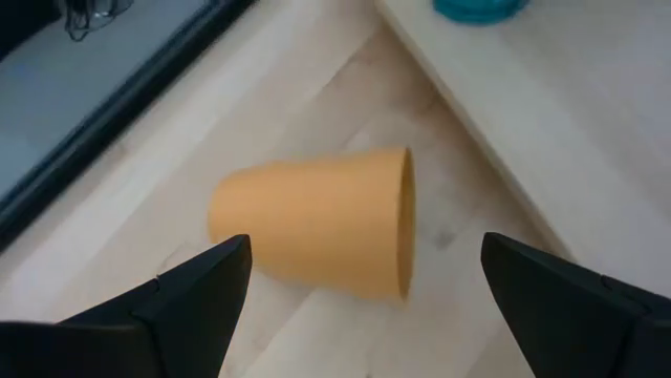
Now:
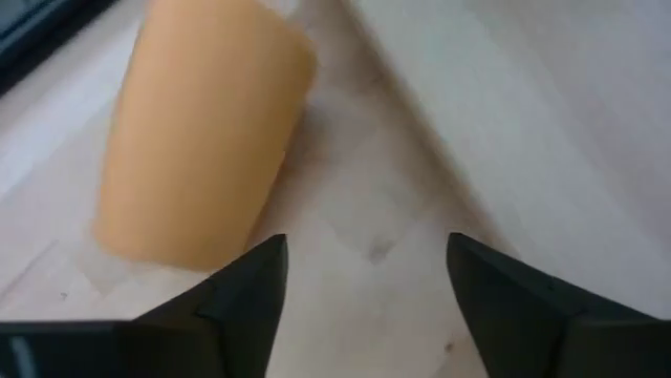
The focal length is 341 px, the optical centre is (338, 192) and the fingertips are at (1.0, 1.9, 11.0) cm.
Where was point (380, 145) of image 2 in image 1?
[436, 157]
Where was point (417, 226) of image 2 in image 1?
[473, 220]
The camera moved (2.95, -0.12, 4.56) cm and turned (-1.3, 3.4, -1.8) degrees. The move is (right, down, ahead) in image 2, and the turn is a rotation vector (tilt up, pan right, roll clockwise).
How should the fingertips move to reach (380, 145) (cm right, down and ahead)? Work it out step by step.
Same point in image 1: (436, 157)
Lens distortion: small
Without the rotation = (436, 157) rotated by (1.3, -3.4, 1.8) degrees = (416, 152)
Shift in x = 416 - 380 = 36 px
Pixels from centre = 416 - 338 = 78 px
Depth = (focal length * move right - pixels from centre * move ahead) / shift = (341 * 2.95 - 78 * 4.56) / 36 = (1005.95 - 355.68) / 36 = 650.27 / 36 = 18.1 cm
Right of the camera = (x - centre x) * depth / focal length = (380 - 338) * 18.1 / 341 = 2.2 cm
Down from the camera = (y - centre y) * depth / focal length = (145 - 192) * 18.1 / 341 = -2.5 cm
Offset = (right, down, depth) - fingertips = (2.2, -2.5, 18.1) - (1.0, 1.9, 11.0) = (1.2, -4.4, 7.1) cm
Between the fingers? no
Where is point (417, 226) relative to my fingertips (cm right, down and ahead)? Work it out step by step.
Same point in image 1: (473, 220)
Lens distortion: small
Without the rotation = (473, 220) rotated by (1.3, -3.4, 1.8) degrees = (449, 216)
Shift in x = 449 - 417 = 32 px
Pixels from centre = 449 - 338 = 111 px
Depth = (focal length * move right - pixels from centre * move ahead) / shift = (341 * 2.95 - 111 * 4.56) / 32 = (1005.95 - 506.16) / 32 = 499.79 / 32 = 15.6 cm
Right of the camera = (x - centre x) * depth / focal length = (417 - 338) * 15.6 / 341 = 3.6 cm
Down from the camera = (y - centre y) * depth / focal length = (226 - 192) * 15.6 / 341 = 1.6 cm
Offset = (right, down, depth) - fingertips = (3.6, 1.6, 15.6) - (1.0, 1.9, 11.0) = (2.6, -0.3, 4.6) cm
Between the fingers? no
